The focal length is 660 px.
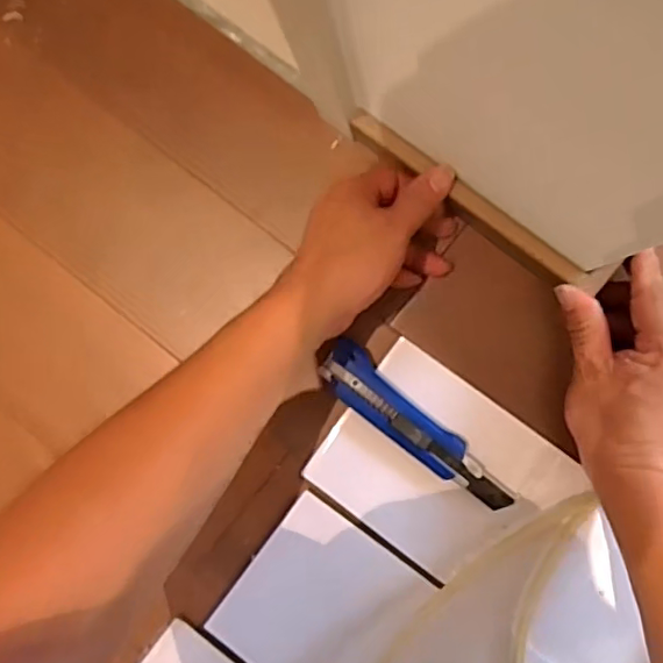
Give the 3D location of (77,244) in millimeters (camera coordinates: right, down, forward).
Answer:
(-213, -73, 549)

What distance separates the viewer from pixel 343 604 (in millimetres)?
502

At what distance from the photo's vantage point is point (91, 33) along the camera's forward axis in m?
0.55

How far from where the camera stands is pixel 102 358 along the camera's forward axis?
1.785ft

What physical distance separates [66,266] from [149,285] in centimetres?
7.0

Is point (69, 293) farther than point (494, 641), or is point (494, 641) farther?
point (69, 293)

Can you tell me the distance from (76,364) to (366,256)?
0.28 metres

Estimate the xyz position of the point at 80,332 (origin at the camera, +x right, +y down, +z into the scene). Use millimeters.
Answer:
(-208, 0, 545)

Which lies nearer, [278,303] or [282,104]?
[278,303]

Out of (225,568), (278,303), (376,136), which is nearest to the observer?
(278,303)

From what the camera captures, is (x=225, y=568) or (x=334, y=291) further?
(x=225, y=568)

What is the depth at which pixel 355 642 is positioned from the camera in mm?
502

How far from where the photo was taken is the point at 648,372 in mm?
405

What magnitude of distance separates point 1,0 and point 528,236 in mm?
479

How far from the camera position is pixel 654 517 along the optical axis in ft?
1.26

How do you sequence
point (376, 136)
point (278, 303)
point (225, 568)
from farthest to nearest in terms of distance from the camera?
1. point (225, 568)
2. point (376, 136)
3. point (278, 303)

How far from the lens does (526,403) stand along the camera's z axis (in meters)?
0.50

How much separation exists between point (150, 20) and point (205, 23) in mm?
46

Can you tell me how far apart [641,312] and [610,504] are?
12.3 cm

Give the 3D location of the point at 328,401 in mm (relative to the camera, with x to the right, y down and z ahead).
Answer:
(-2, 54, 505)

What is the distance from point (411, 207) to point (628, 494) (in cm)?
22.4

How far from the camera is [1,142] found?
0.55 metres

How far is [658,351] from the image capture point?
40.3 cm
